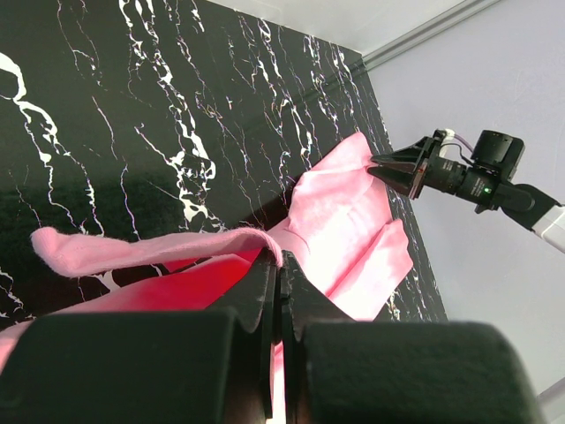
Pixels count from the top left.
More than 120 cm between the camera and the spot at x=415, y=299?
no
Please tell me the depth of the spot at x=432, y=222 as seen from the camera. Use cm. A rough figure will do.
83 cm
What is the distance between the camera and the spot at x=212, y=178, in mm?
358 mm
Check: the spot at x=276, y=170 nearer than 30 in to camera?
yes
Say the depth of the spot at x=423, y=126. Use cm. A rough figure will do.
80 cm
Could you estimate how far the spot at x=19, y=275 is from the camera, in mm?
215 mm
